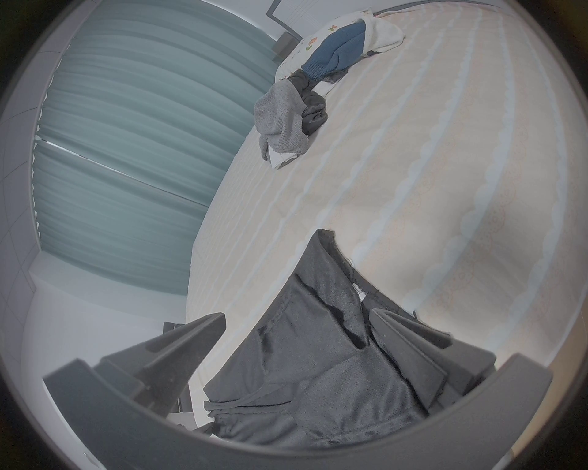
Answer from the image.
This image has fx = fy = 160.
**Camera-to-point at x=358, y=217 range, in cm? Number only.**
18.5

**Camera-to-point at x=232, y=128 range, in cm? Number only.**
117.6

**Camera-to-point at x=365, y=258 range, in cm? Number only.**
16.4

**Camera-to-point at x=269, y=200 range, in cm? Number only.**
37.0

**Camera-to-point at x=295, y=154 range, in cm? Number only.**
33.1

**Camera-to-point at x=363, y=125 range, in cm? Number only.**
21.4

